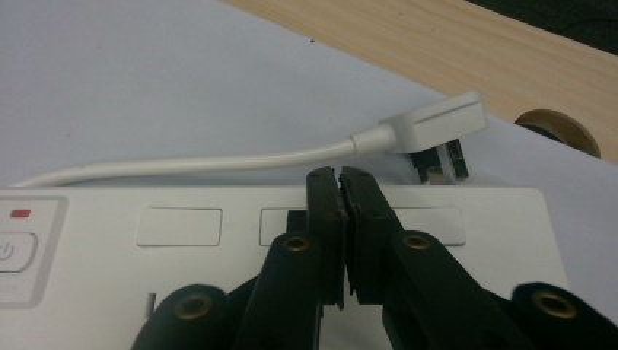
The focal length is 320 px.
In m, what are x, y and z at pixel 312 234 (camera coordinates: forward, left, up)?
(0.075, -0.001, -0.014)

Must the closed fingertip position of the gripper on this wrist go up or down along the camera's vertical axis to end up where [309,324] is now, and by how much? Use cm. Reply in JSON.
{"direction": "down", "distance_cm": 1.7}

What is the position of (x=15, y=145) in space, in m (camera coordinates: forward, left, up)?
(0.156, 0.145, 0.015)

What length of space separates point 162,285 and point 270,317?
73mm

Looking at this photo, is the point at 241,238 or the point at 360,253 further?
the point at 241,238

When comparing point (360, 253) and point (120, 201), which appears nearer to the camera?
point (360, 253)

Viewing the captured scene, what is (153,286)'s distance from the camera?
10.9cm

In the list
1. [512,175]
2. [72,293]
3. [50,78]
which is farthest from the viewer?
[50,78]

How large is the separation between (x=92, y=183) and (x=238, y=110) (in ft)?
0.247

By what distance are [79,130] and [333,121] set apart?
128mm

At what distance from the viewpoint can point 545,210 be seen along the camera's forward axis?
0.119 meters

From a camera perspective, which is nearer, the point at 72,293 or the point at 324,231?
the point at 324,231

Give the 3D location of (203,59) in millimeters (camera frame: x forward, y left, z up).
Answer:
(175, 58, 64)

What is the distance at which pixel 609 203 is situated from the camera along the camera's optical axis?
14.3cm

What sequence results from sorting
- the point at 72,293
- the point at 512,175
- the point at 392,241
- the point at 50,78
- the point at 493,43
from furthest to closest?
the point at 493,43, the point at 50,78, the point at 512,175, the point at 72,293, the point at 392,241

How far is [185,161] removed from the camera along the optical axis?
136 millimetres

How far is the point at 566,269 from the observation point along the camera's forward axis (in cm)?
13.4

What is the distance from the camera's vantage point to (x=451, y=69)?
201mm

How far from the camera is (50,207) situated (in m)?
0.117

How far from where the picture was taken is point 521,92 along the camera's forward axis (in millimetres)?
194

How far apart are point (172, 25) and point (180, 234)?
0.436 feet

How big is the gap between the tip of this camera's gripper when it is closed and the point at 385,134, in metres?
0.037

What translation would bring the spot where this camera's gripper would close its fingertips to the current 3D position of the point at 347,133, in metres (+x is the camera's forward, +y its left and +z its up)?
(0.046, -0.011, 0.027)

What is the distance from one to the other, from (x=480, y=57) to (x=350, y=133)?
4.53 inches

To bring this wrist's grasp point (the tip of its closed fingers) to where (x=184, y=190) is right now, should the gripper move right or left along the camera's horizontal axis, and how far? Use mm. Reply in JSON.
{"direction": "left", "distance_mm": 56}

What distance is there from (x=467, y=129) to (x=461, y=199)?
0.027 m

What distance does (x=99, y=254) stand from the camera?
0.112 meters
